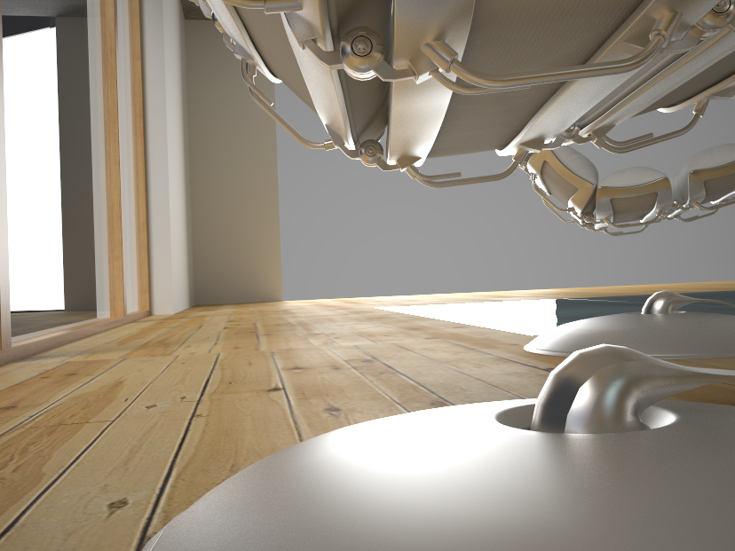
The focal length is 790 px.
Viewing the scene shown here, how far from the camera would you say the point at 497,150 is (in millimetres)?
720

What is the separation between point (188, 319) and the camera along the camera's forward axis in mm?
3808

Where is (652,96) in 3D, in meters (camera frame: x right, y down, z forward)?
(0.19, -0.12, 0.52)

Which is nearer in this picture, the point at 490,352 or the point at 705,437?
the point at 705,437

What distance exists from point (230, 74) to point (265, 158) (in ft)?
2.58

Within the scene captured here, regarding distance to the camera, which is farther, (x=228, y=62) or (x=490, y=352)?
(x=228, y=62)

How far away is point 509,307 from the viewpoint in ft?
12.0

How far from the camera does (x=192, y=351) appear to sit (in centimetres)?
193

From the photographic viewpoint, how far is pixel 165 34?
4821mm

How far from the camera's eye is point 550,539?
323 mm

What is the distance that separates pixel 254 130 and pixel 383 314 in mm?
3807

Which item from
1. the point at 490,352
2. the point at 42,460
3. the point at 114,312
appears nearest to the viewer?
the point at 42,460

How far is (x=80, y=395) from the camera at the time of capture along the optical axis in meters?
1.22

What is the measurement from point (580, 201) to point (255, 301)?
18.5 feet

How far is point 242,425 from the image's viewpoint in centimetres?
89

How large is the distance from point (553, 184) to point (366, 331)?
1.07 metres

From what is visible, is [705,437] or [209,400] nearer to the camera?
[705,437]

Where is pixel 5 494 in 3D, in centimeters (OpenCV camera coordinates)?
(-28, 17, 64)

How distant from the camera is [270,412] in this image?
97cm

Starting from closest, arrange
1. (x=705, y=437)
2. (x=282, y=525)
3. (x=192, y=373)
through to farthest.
(x=282, y=525)
(x=705, y=437)
(x=192, y=373)

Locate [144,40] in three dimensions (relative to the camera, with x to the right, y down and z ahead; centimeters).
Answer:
(-132, -139, 467)

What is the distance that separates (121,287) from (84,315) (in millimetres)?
820

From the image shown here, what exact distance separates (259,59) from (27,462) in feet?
1.42
